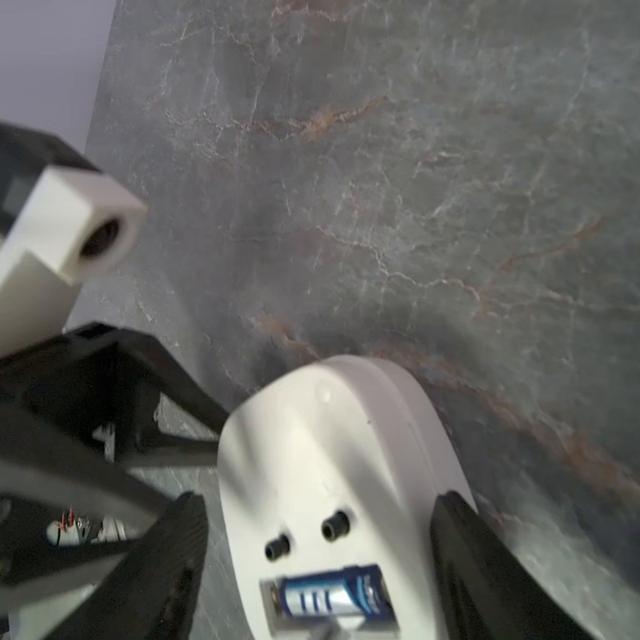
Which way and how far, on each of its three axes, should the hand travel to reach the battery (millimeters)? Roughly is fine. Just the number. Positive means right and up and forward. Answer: (+6, -33, -1)
